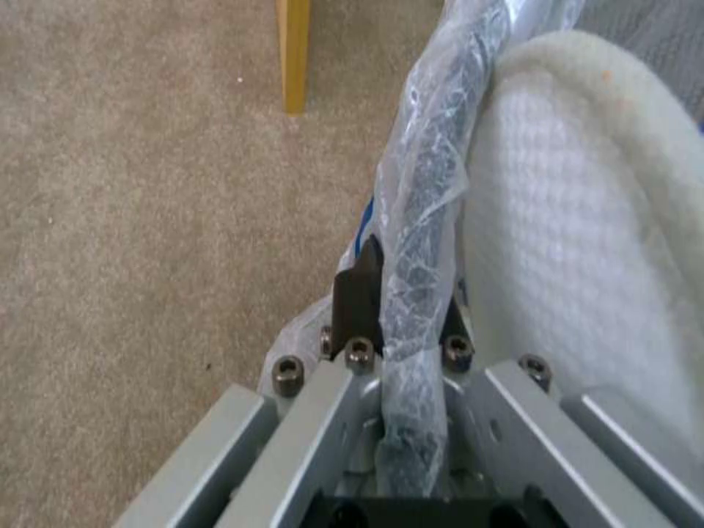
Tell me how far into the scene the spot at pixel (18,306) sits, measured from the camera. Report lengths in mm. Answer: The spot at pixel (18,306) lies at roughly 325 mm from the camera.
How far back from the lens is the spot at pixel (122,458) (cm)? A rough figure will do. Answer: The camera sees the spot at pixel (122,458) at a depth of 29 cm.
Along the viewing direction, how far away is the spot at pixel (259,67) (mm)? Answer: Relative to the camera, the spot at pixel (259,67) sits at a depth of 488 mm.
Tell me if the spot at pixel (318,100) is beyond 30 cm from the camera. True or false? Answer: True
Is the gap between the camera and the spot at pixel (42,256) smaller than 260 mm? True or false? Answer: False
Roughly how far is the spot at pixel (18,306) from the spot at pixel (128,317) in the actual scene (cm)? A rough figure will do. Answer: The direct distance between the spot at pixel (18,306) and the spot at pixel (128,317) works out to 10 cm.
